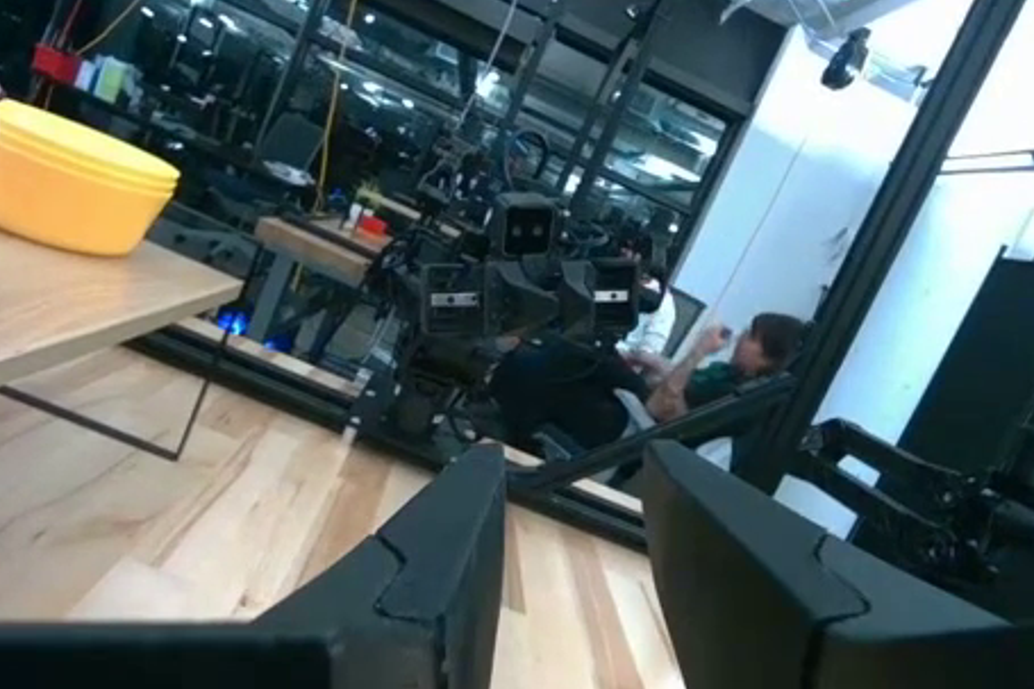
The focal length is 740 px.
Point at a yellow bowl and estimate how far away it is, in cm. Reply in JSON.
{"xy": [82, 214], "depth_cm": 40.6}
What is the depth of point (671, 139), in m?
4.676
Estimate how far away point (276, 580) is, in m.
0.464
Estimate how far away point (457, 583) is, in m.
0.065
